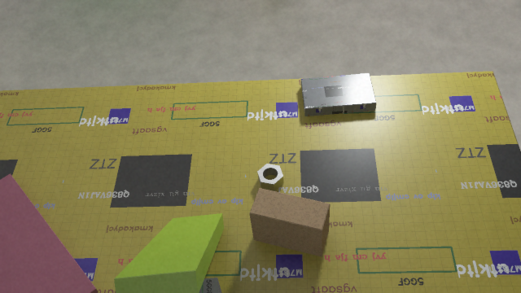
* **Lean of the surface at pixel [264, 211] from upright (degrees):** 89
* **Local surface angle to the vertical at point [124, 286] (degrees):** 49
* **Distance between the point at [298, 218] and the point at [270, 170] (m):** 0.11
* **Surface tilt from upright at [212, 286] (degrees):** 90
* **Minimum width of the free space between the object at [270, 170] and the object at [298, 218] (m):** 0.03
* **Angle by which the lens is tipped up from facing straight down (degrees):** 39
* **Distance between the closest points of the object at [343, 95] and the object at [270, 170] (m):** 0.09
